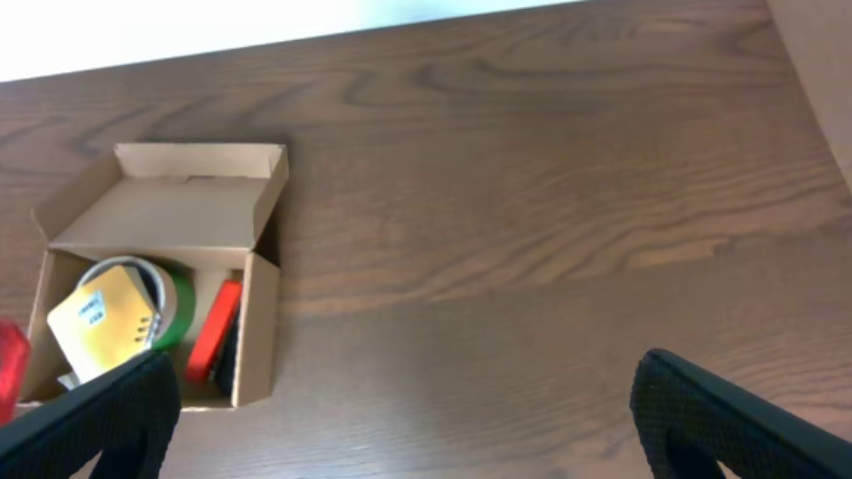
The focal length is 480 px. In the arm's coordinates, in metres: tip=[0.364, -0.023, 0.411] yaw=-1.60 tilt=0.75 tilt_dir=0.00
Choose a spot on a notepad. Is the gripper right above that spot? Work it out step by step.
Notepad: pixel (103, 319)
Where the gripper would land: (413, 373)
Gap right in the image ≈ -0.272 m
Gap up in the image ≈ 0.042 m
Image right, in the arm's axes = (cos(yaw), sin(yaw)) = (cos(-1.60), sin(-1.60)) = (-0.029, -1.000)
Image up, in the arm's axes = (-sin(yaw), cos(yaw)) = (1.000, -0.029)
Move = gap right × image right + gap up × image up = -0.272 × (-0.029, -1.000) + 0.042 × (1.000, -0.029) = (0.050, 0.271) m
Goal = tip + move = (0.364, -0.023) + (0.050, 0.271) = (0.414, 0.248) m
Distance to move = √(0.050² + 0.271²) = 0.276 m
Lined up (within 0.02 m)? 0.276 ≥ 0.02, so no
